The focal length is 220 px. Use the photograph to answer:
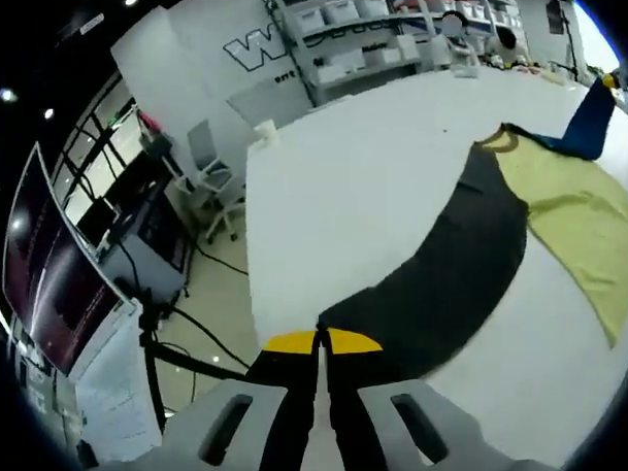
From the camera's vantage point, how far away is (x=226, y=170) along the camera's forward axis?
5.841ft

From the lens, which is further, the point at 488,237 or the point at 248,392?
the point at 488,237

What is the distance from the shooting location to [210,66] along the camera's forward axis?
1607mm

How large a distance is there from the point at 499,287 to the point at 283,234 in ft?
1.073

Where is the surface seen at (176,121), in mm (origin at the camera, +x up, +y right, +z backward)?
(1189, -1463, -1743)

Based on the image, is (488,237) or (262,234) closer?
(488,237)

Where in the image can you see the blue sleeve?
(585, 130)

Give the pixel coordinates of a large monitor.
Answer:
(51,283)

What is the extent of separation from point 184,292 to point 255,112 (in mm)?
1589

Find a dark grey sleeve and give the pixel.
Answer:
(442, 283)

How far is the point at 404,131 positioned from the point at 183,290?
2009 mm

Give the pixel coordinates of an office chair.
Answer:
[210,179]

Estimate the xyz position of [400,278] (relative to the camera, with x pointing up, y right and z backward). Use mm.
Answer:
(-49, 97, -230)

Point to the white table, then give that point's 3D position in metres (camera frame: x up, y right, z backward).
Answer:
(370,179), at (0.099, 0.100, -0.372)

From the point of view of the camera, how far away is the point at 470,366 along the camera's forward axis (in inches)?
5.34

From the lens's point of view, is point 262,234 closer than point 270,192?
Yes

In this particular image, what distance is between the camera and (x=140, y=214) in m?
1.382

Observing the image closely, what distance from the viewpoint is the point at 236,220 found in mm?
2055

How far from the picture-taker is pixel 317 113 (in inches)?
31.73

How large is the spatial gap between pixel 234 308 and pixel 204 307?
32.6 centimetres

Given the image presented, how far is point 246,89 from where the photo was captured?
2.967 feet

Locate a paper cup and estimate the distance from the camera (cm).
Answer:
[265, 132], 69.8 cm

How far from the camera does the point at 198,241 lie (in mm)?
2144
